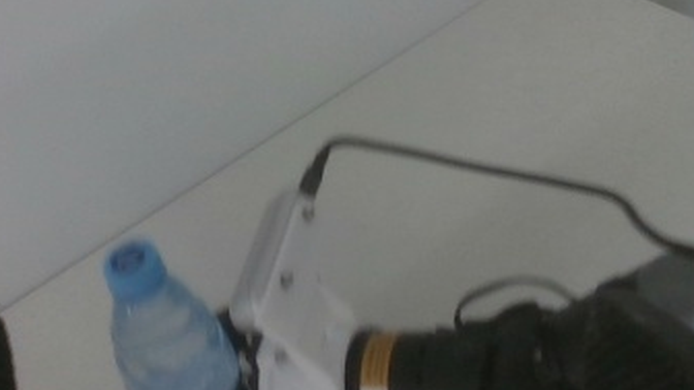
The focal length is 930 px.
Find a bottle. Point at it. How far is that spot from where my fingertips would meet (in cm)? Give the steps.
Where the fingertips would meet: at (303, 371), depth ≈ 11.9 cm
Bottle: at (176, 358), depth ≈ 49.6 cm
Ahead = object depth − fingertip depth = 49.6 − 11.9 = 37.7 cm
Right of the fingertips ≈ -5.4 cm
Down from the fingertips ≈ 9.1 cm
Total distance = √(ahead² + right² + down²) = √(37.7² + (-5.4)² + 9.1²) = 39.2 cm
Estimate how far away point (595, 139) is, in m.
0.758
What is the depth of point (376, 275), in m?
0.700
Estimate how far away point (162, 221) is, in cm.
77.9
